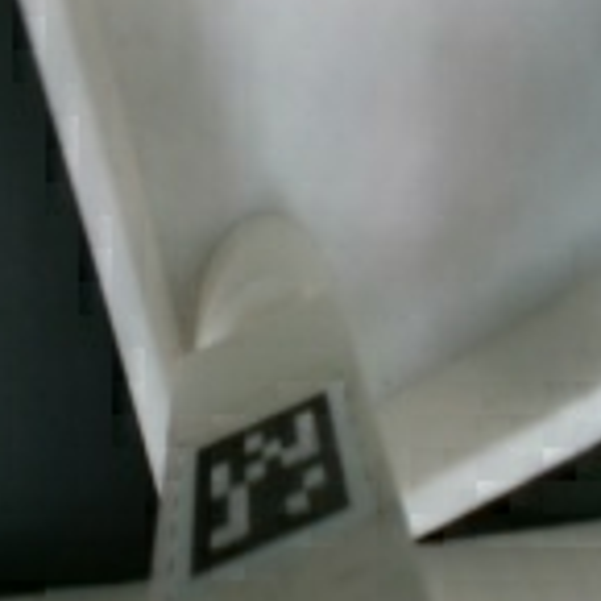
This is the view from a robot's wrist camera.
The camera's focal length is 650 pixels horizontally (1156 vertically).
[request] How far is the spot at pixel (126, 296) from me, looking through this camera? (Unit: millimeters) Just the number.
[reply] 123
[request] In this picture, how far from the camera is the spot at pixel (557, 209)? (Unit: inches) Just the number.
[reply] 6.2
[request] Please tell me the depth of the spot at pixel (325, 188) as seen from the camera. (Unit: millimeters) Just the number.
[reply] 151
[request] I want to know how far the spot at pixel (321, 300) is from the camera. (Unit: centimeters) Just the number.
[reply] 11.8
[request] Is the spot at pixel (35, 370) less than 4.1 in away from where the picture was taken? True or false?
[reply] False.
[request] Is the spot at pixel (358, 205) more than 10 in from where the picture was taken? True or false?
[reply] False.
